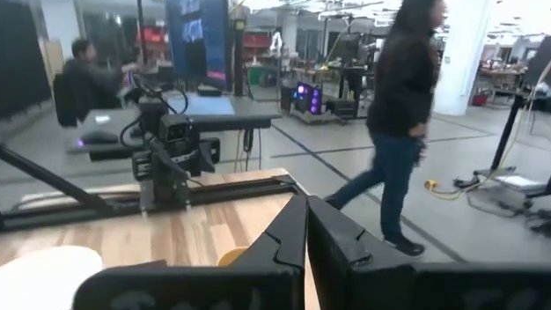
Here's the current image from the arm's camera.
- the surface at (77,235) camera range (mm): 635
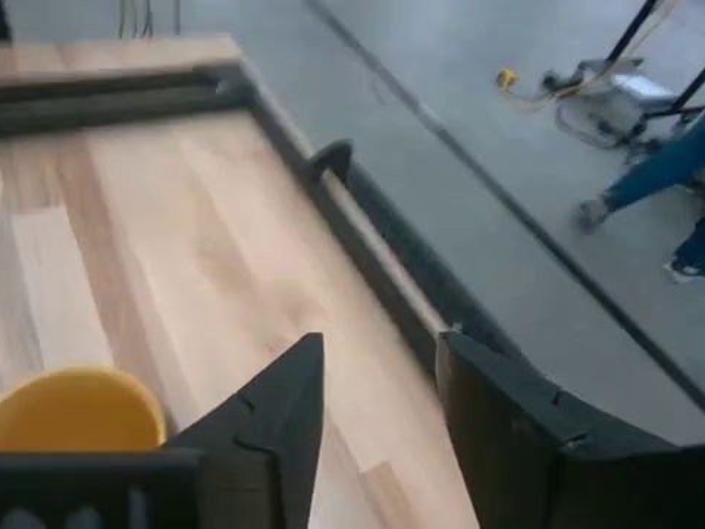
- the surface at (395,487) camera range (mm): 345
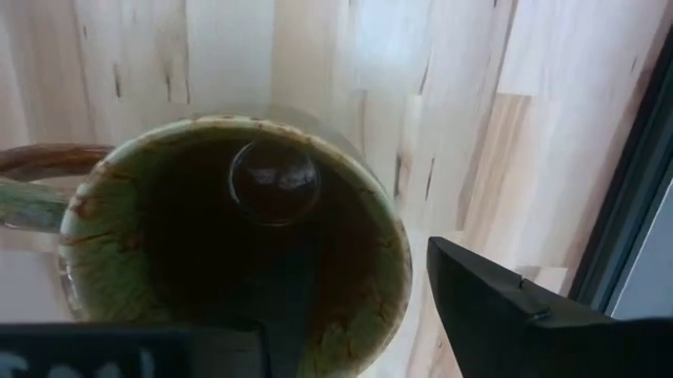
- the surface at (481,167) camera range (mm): 218
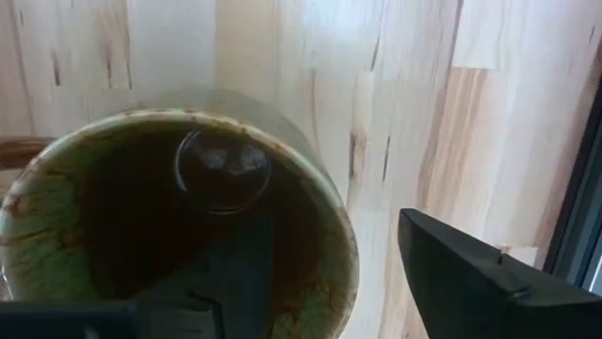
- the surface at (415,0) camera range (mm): 195
